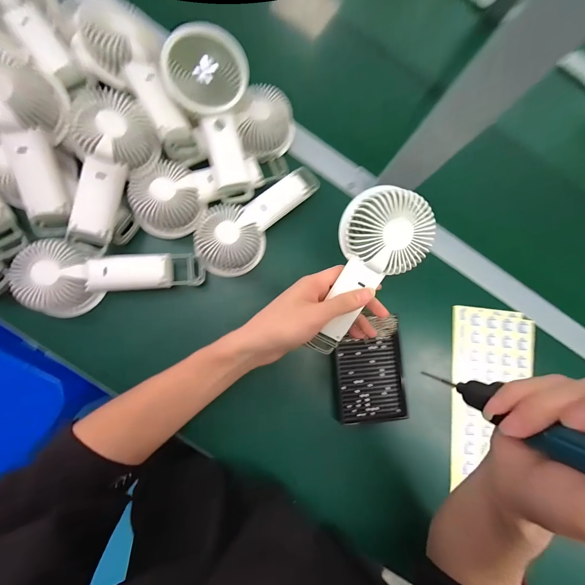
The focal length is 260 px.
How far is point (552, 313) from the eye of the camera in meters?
0.411

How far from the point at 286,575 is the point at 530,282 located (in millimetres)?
702

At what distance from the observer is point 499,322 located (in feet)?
1.284

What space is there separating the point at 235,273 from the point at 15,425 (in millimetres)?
963

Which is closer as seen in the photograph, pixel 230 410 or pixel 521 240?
pixel 230 410

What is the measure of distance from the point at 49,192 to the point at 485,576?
0.565 meters

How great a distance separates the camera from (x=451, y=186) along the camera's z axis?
24.08 inches

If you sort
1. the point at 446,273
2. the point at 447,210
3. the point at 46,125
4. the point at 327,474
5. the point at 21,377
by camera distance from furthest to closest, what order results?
the point at 21,377 > the point at 447,210 > the point at 446,273 > the point at 327,474 > the point at 46,125

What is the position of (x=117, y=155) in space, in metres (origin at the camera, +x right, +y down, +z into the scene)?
(-0.196, -0.153, 0.293)

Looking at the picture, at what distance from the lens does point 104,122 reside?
280 millimetres

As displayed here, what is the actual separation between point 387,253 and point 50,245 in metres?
0.364

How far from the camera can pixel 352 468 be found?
0.373 metres

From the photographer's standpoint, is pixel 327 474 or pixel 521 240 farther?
pixel 521 240

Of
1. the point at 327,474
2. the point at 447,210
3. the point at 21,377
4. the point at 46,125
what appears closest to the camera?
the point at 46,125

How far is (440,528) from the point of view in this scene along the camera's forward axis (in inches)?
10.68

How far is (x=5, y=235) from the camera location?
307mm

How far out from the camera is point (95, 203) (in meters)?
0.288

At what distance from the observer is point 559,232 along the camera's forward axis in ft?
1.644

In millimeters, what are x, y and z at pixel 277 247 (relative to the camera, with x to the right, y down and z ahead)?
(-21, -62, 361)

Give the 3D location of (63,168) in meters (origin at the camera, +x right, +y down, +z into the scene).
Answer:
(-0.275, -0.149, 0.314)

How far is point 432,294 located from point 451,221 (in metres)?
0.318

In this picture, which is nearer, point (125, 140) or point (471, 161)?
point (125, 140)

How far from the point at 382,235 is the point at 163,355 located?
0.309 m
